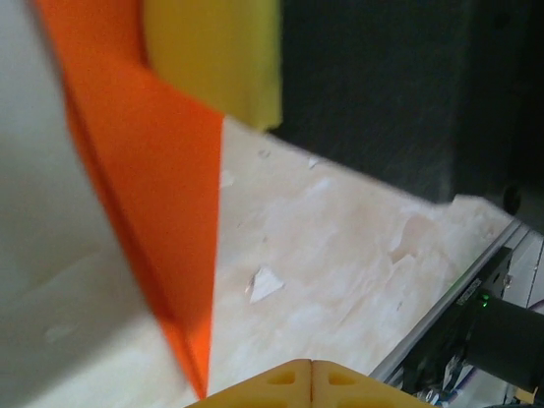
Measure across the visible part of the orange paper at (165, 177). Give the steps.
Physical span ≈ 3.2 cm
Endpoints: (104, 205), (219, 153)
Span in the image = √((219 − 104)² + (205 − 153)²) = 126 px
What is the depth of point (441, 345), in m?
0.288
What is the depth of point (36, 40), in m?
0.070
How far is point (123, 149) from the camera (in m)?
0.085
